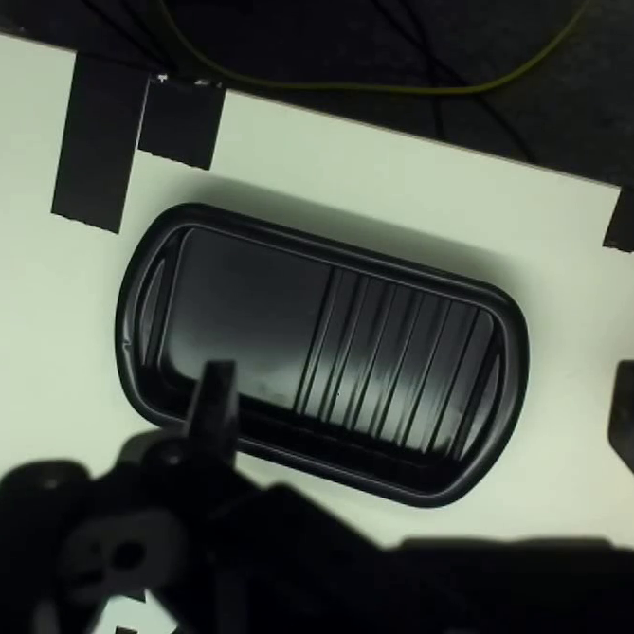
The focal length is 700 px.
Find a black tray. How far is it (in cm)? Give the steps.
Pixel: (373, 343)
Edges: (118, 301), (518, 413)
Size in pixels = √((518 - 118)² + (413 - 301)²) = 415 px
Real size ≈ 25.6 cm
Distance from the camera = focal length · real size / size in pixels = 700 · 25.6 / 415 = 43.2 cm
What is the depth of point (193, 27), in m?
1.166
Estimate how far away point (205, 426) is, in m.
0.126
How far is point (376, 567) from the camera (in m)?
0.083
